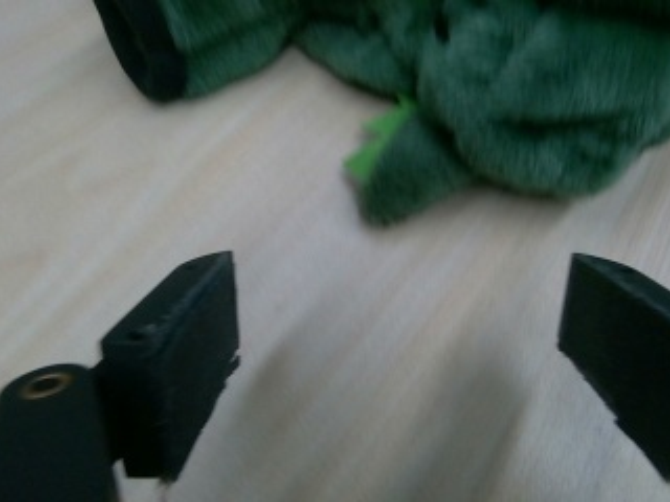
Query: Tell me which of point (x=627, y=220) and point (x=160, y=118) is more distant from the lens.
Result: Farther: point (x=160, y=118)
Query: Need the camera-distance difference: point (x=522, y=394) minus point (x=185, y=323).
Result: Roughly 0.041 metres.
Query: How far is point (x=457, y=63) from me, looking through this camera?
Result: Point (x=457, y=63) sits about 0.117 metres away.
Query: Estimate the camera's range to point (x=252, y=216).
Result: I'd estimate 0.140 metres.
Query: Give the depth of point (x=382, y=473) relative to the camera.
Result: Point (x=382, y=473) sits about 0.105 metres away.
Query: How far is it from point (x=382, y=473) over to point (x=627, y=220)?
Result: roughly 0.104 metres
Query: how far is point (x=160, y=118) from point (x=185, y=323) in real life
Result: approx 0.112 metres
Query: Now find how far point (x=522, y=394) is from point (x=457, y=63).
Result: About 0.087 metres, straight-line.
